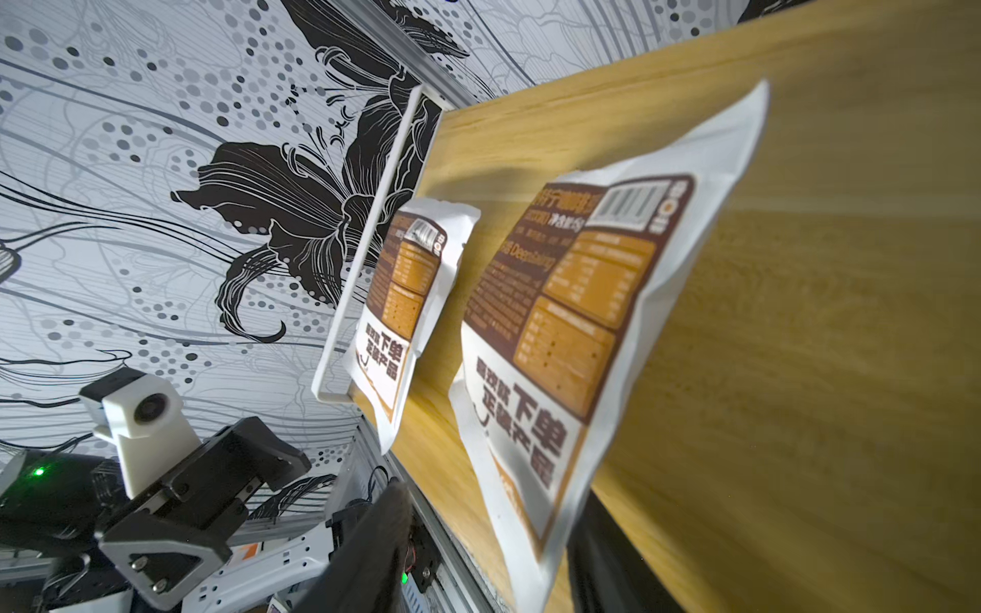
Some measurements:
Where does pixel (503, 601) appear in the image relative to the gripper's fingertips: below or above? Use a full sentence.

In the image, pixel (503, 601) is below the gripper's fingertips.

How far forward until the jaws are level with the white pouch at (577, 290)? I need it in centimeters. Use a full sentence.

In the gripper's forward direction, the gap from the tips to the white pouch at (577, 290) measures 1.5 centimeters.

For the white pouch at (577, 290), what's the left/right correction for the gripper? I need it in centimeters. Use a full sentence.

The lateral move that lines the hand up with the white pouch at (577, 290) is 2.2 centimeters right.

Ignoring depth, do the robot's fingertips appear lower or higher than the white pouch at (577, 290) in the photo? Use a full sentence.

The robot's fingertips are lower in the photo.

